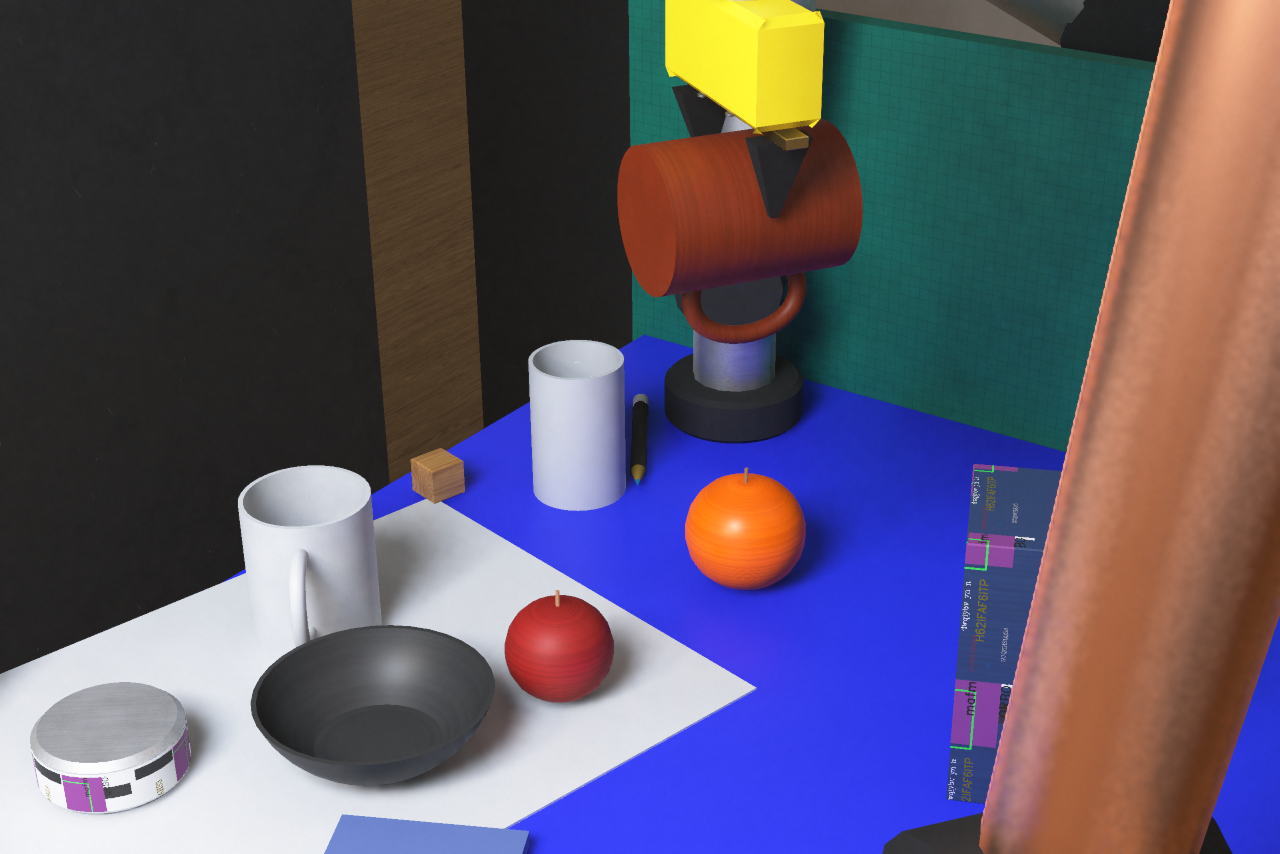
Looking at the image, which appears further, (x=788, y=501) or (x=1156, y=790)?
(x=788, y=501)

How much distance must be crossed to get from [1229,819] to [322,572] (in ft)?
1.774

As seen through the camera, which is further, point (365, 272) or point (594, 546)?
point (365, 272)

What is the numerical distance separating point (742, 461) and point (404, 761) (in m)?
0.466

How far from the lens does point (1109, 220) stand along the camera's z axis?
1.320 m

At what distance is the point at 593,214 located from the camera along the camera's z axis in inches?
110.21

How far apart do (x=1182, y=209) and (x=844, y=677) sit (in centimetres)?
66.2

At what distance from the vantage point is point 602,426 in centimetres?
131.5

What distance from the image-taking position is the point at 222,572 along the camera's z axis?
1744 millimetres

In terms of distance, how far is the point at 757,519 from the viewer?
3.938 ft

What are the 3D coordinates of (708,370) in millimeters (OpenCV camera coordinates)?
(52, -43, 1431)

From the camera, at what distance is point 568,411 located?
4.277 feet

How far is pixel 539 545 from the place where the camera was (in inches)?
51.02

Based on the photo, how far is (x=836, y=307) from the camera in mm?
1484

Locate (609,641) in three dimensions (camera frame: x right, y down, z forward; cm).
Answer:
(-1.8, 12.7, 111.4)

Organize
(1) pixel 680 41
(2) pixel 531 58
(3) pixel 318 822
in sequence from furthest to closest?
(2) pixel 531 58 > (3) pixel 318 822 > (1) pixel 680 41

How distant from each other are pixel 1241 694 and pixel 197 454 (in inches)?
47.62
